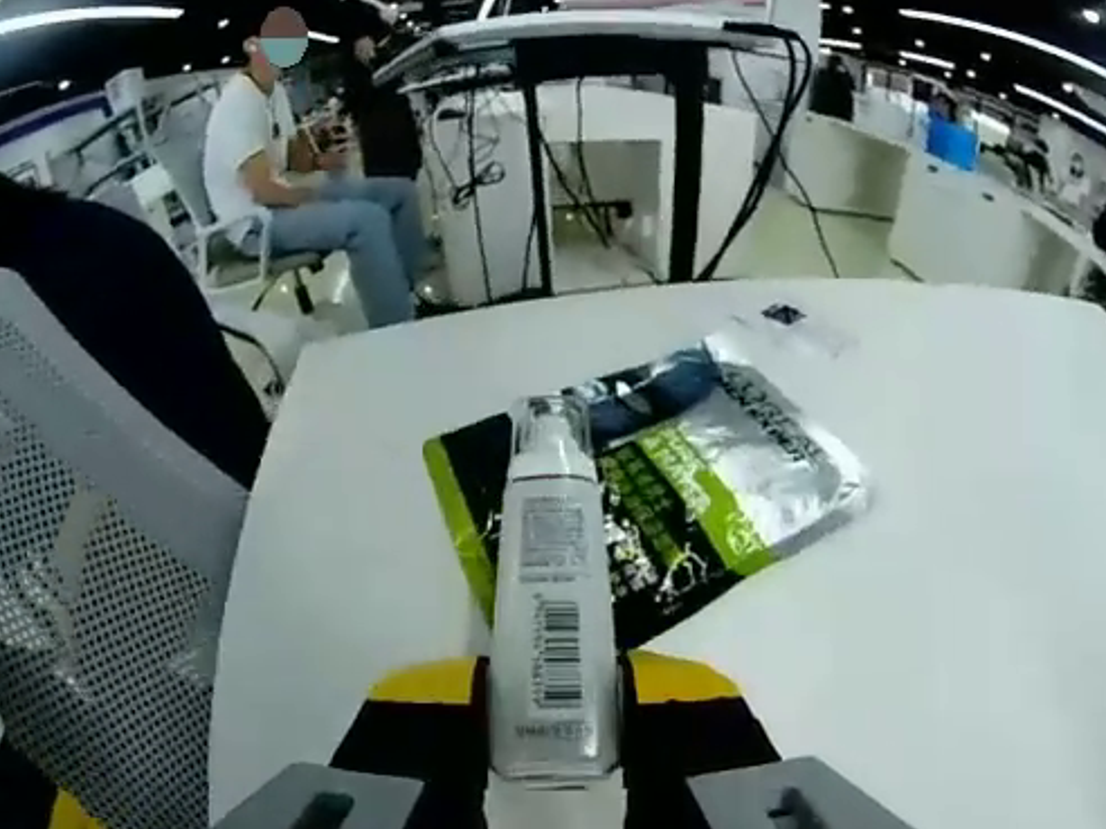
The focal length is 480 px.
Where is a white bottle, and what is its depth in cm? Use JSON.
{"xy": [551, 659], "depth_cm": 10.0}
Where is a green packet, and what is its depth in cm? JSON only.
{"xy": [720, 481], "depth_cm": 16.8}
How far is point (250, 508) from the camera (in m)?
0.176
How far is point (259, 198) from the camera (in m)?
1.023
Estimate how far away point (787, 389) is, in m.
0.210
